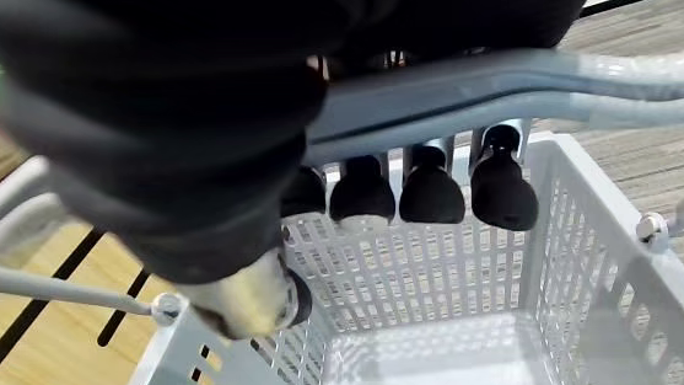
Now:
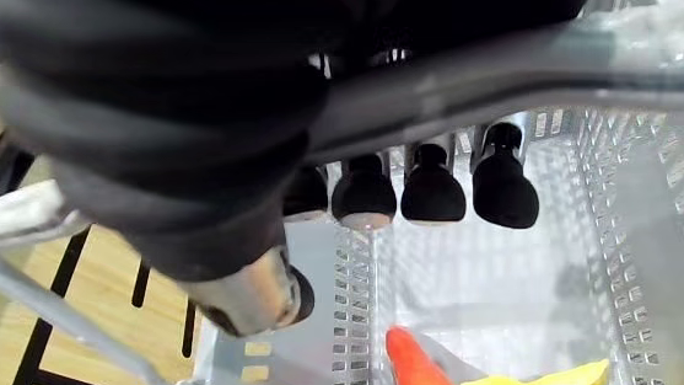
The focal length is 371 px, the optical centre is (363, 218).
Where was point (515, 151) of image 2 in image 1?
on the gripper
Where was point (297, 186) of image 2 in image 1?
on the gripper
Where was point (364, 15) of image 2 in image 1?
on the gripper
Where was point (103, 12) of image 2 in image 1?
on the gripper
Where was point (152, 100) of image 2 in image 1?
on the gripper
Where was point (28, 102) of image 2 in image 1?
on the gripper
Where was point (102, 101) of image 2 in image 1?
on the gripper
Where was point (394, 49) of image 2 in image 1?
on the gripper
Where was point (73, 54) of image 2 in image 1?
on the gripper
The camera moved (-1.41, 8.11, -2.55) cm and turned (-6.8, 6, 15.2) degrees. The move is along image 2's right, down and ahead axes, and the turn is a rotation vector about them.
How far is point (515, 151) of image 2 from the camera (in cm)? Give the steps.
In image 1: it moves with the camera, so can't triangulate
Estimated depth ≈ 12.5 cm
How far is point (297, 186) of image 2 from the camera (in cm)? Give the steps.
In image 1: it moves with the camera, so can't triangulate
Estimated depth ≈ 11.4 cm
